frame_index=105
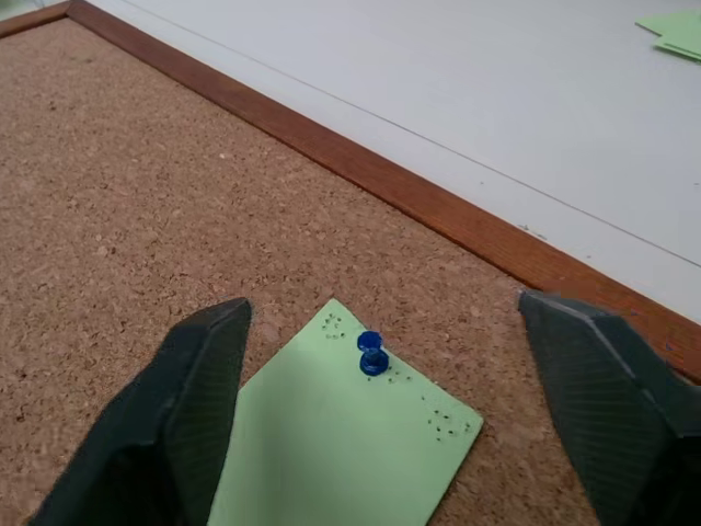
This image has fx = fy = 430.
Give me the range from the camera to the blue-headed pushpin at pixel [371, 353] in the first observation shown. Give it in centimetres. The distance from the camera to the blue-headed pushpin at pixel [371, 353] in the first observation shown comes out to 10.6 cm.
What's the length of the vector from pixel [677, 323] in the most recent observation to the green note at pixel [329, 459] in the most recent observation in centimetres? In the real scene, pixel [677, 323] in the most recent observation and the green note at pixel [329, 459] in the most recent observation are separated by 9.8 cm, point to point.
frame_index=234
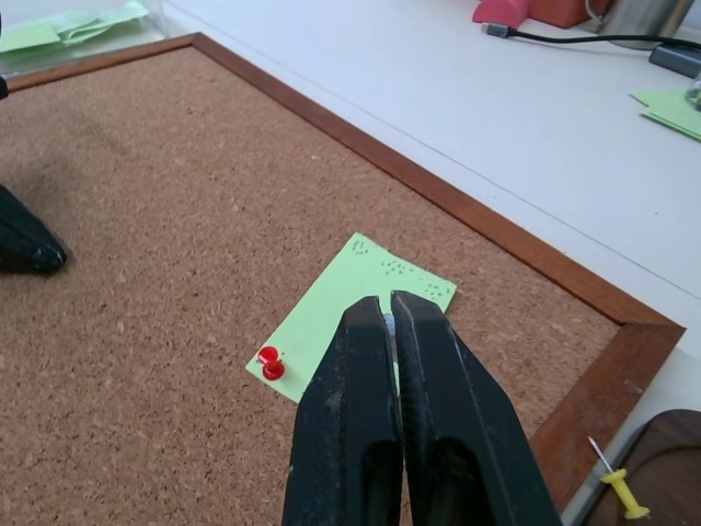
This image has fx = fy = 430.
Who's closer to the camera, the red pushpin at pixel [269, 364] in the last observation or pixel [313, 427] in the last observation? Of the two, the red pushpin at pixel [269, 364] in the last observation and pixel [313, 427] in the last observation, the one nearest the camera is pixel [313, 427] in the last observation.
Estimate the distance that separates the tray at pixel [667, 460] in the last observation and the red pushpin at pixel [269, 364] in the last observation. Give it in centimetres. From the tray at pixel [667, 460] in the last observation to the red pushpin at pixel [269, 364] in the last observation it is 13.1 cm.
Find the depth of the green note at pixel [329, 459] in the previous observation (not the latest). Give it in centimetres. As far as I can tell, the green note at pixel [329, 459] in the previous observation (not the latest) is 9.8 cm from the camera.
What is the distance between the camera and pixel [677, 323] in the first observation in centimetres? Pixel [677, 323] in the first observation has a depth from the camera of 11.5 cm.
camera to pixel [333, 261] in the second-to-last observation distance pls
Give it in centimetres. As far as I can tell, pixel [333, 261] in the second-to-last observation is 13.5 cm from the camera.
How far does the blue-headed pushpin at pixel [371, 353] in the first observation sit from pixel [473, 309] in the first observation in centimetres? In the real scene, pixel [473, 309] in the first observation and the blue-headed pushpin at pixel [371, 353] in the first observation are separated by 3.5 cm, point to point.
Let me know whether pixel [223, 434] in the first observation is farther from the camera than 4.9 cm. yes
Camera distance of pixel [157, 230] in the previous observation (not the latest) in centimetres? Seen from the camera, pixel [157, 230] in the previous observation (not the latest) lies at a depth of 14.3 cm.
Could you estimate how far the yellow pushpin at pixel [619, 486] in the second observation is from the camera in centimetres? The range from the camera to the yellow pushpin at pixel [619, 486] in the second observation is 12.9 cm.
